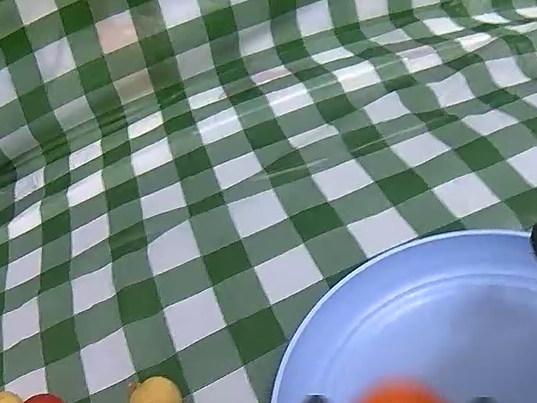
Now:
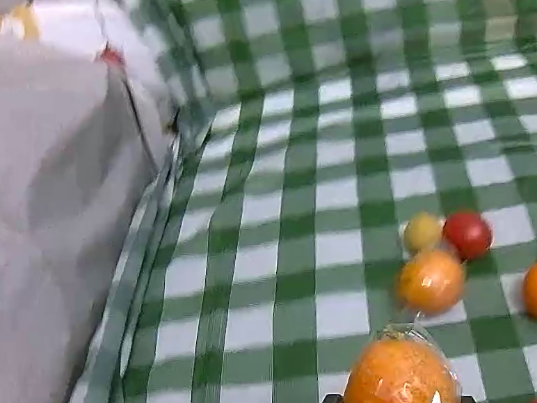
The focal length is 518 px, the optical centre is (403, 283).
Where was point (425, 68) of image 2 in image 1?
[61, 159]
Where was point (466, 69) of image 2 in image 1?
[99, 150]
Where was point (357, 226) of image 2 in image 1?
out of view
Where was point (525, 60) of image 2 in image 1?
[162, 118]
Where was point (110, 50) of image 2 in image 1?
out of view
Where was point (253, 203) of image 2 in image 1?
out of view
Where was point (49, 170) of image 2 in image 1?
out of view
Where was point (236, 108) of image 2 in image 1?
out of view
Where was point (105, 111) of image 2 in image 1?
out of view
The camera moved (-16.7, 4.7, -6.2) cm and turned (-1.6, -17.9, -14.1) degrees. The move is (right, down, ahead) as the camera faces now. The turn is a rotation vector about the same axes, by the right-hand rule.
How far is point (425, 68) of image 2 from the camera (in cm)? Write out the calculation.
Match in image 1: (61, 159)
Lens distortion: too large to triangulate
Estimated depth ≈ 51.9 cm
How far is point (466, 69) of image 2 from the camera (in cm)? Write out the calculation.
Match in image 1: (99, 150)
Lens distortion: too large to triangulate
Estimated depth ≈ 50.7 cm
